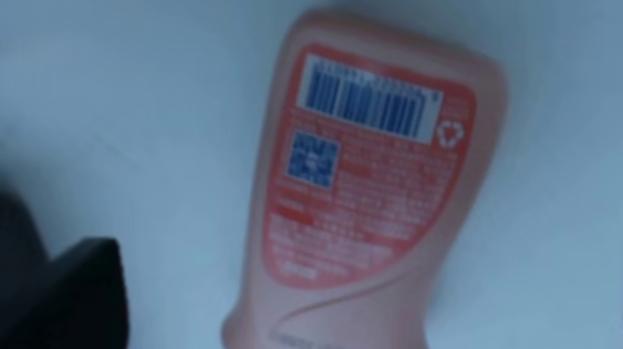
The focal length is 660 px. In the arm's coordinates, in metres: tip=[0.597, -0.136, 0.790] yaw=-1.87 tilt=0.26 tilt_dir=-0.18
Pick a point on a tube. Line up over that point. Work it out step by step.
Tube: pixel (372, 179)
Going straight down, the gripper lands at: (376, 206)
Error right in the picture ≈ -0.001 m
Error up in the picture ≈ 0.006 m
Picture right, in the arm's axes = (cos(yaw), sin(yaw)) = (cos(-1.87), sin(-1.87)) = (-0.295, -0.956)
Picture up, in the arm's axes = (-sin(yaw), cos(yaw)) = (0.956, -0.295)
Move = error right · picture right + error up · picture up = -0.001 · (-0.295, -0.956) + 0.006 · (0.956, -0.295) = (0.006, -0.001) m
New position = tip + move = (0.597, -0.136) + (0.006, -0.001) = (0.603, -0.137) m
Distance to move = √(0.006² + (-0.001)²) = 0.006 m
Lined up already (within 0.02 m)? 0.006 < 0.02, so yes
